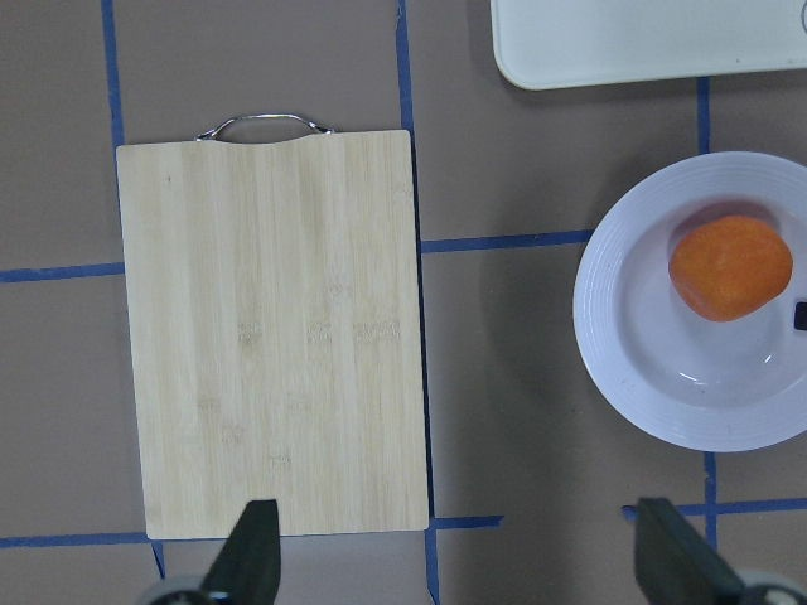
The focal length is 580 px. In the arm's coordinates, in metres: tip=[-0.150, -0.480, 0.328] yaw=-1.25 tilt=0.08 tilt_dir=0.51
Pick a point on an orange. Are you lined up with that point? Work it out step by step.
Orange: at (733, 264)
Where the gripper would land: (431, 360)
Offset right in the picture ~ 0.221 m
Offset up in the picture ~ 0.075 m
Picture right, in the arm's axes = (cos(yaw), sin(yaw)) = (cos(-1.25), sin(-1.25)) = (0.315, -0.949)
Picture up, in the arm's axes = (-sin(yaw), cos(yaw)) = (0.949, 0.315)
Move = offset right * picture right + offset up * picture up = 0.221 * (0.315, -0.949) + 0.075 * (0.949, 0.315) = (0.141, -0.186) m
New position = tip + move = (-0.150, -0.480) + (0.141, -0.186) = (-0.009, -0.666) m
Length of the move = sqrt(0.141**2 + (-0.186)**2) = 0.233 m
Lined up (within 0.02 m)? 0.233 >= 0.02, so no
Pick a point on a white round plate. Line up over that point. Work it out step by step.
White round plate: at (708, 385)
Where the gripper would land: (431, 360)
Offset right in the picture ~ 0.227 m
Offset up in the picture ~ -0.023 m
Picture right, in the arm's axes = (cos(yaw), sin(yaw)) = (cos(-1.25), sin(-1.25)) = (0.315, -0.949)
Picture up, in the arm's axes = (-sin(yaw), cos(yaw)) = (0.949, 0.315)
Move = offset right * picture right + offset up * picture up = 0.227 * (0.315, -0.949) + (-0.023) * (0.949, 0.315) = (0.050, -0.223) m
New position = tip + move = (-0.150, -0.480) + (0.050, -0.223) = (-0.100, -0.703) m
Length of the move = sqrt(0.050**2 + (-0.223)**2) = 0.229 m
Lined up already (within 0.02 m)? 0.229 >= 0.02, so no
